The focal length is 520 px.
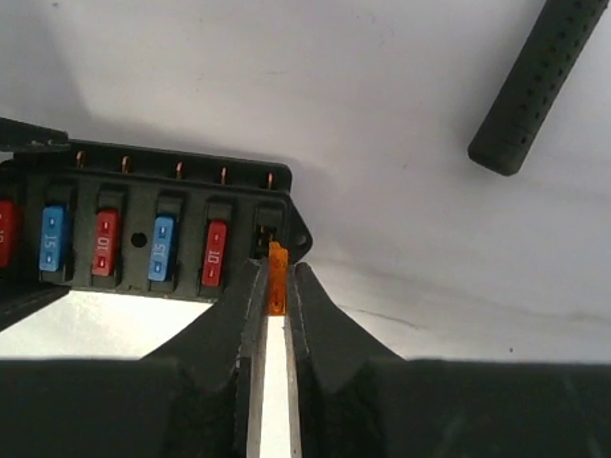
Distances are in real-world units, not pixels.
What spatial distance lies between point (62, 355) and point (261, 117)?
0.384 feet

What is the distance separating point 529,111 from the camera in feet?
0.580

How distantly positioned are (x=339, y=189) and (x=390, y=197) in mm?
19

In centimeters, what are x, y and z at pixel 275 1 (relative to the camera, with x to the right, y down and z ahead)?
(-1.0, -7.7, 17.2)

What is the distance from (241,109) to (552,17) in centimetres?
10.8

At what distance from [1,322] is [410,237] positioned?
0.452 ft

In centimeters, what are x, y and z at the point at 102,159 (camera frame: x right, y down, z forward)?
(-6.4, -2.2, 16.2)

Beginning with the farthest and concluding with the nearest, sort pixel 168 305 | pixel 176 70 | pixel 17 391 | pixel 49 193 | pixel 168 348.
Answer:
pixel 168 305 → pixel 176 70 → pixel 49 193 → pixel 168 348 → pixel 17 391

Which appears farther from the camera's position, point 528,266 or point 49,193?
point 528,266

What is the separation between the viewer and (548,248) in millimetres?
206

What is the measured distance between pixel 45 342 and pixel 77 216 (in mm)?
65

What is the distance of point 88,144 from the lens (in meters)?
0.160

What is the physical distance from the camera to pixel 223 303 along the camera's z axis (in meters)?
0.106

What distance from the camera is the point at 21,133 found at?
14.2cm

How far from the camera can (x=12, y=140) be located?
0.451ft

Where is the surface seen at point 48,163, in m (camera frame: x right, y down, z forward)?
(-0.079, -0.020, 0.157)

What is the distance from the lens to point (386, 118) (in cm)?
18.6

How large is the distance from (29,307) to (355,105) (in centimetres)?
12.4

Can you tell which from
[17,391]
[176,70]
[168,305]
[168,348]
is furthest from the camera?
[168,305]

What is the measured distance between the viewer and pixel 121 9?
167 millimetres

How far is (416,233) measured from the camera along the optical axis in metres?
0.198

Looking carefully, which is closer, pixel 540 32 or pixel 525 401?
pixel 525 401
